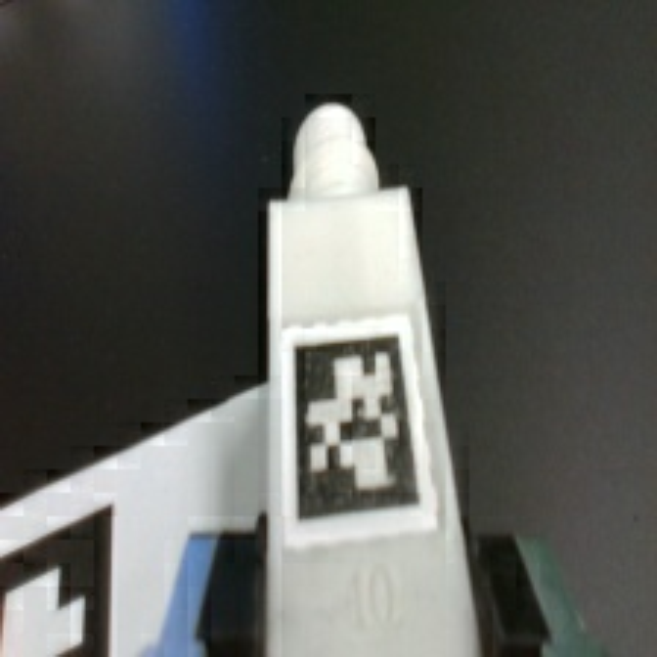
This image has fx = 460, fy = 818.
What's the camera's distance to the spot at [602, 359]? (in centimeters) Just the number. 11.9
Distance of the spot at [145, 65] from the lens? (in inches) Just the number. 7.5
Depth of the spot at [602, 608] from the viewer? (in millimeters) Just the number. 95
